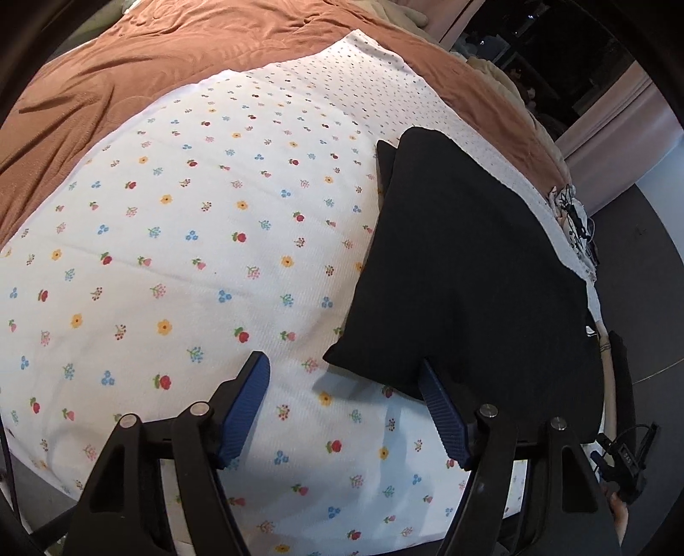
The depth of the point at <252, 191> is 6.0 inches.
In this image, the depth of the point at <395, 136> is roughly 11.5 inches.
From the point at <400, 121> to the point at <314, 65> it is 7.3 inches.
